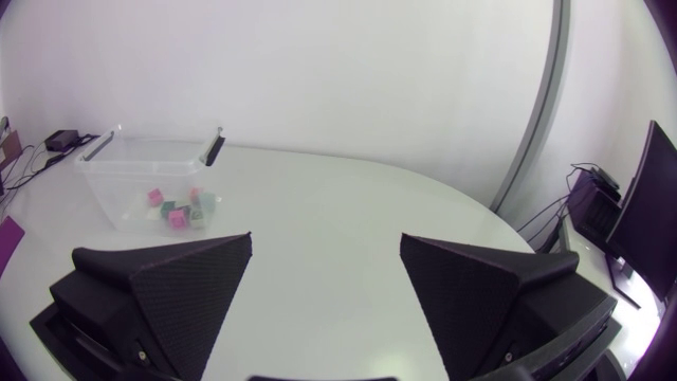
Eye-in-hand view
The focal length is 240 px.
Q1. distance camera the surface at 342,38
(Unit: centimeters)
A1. approx. 57.0 cm

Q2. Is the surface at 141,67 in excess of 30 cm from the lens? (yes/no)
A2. yes

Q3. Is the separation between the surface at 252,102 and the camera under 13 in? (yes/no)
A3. no

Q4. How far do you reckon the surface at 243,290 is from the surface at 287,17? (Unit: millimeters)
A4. approx. 637 mm

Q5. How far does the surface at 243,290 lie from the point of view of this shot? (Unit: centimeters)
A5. approx. 32.9 cm

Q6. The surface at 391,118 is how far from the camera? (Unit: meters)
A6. approx. 0.696 m

